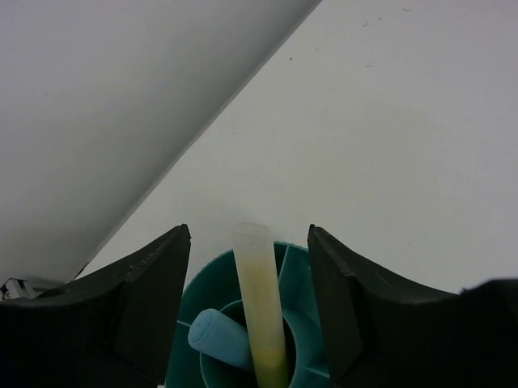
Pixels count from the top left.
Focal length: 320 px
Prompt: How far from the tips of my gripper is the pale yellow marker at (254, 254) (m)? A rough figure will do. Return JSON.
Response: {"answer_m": 0.03}

